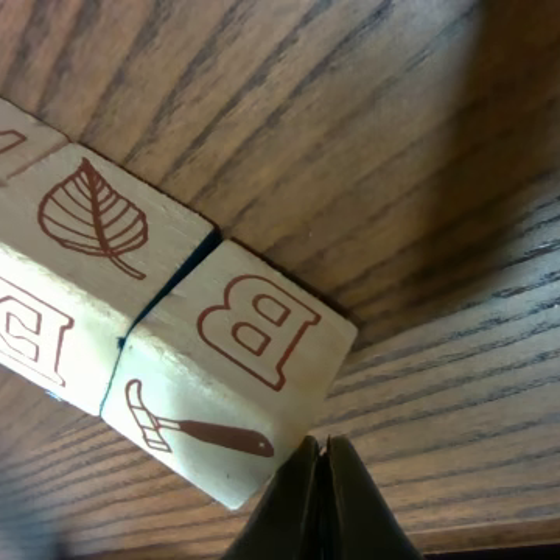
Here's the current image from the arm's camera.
Let's figure out how wide the B-and-hammer cube at 240,381 is. 3.2 cm
Tell me the distance from the camera to the leaf-and-E cube at 59,273. 7.9 cm
Can you tell how far the B-and-hammer cube at 240,381 is from the camera? 8.0 cm
